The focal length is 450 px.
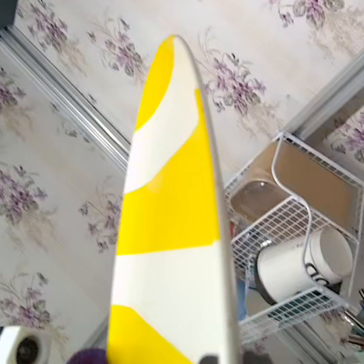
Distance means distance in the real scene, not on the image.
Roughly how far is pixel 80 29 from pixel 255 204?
47.2 cm

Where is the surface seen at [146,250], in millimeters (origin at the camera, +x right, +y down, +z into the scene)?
(-14, 26, 202)

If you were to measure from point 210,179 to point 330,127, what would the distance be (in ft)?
1.92

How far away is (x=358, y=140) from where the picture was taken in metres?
0.65

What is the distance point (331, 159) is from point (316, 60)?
0.519ft

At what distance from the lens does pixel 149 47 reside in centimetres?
79.2

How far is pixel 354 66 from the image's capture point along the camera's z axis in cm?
52.1

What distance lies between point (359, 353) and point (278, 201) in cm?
20.1

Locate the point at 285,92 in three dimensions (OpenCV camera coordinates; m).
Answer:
(0.162, -0.130, 0.677)

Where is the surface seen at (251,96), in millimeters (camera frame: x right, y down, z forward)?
(116, -132, 721)

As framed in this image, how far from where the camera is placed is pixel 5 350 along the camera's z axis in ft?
1.19

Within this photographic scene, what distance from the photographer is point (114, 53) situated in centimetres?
85.0

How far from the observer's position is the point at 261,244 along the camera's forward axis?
715mm

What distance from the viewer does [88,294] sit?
34.88 inches

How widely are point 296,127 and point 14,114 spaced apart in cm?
59.2

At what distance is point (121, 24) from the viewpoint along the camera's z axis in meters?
0.80

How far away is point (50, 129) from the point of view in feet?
3.17

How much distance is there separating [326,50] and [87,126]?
55.8 cm
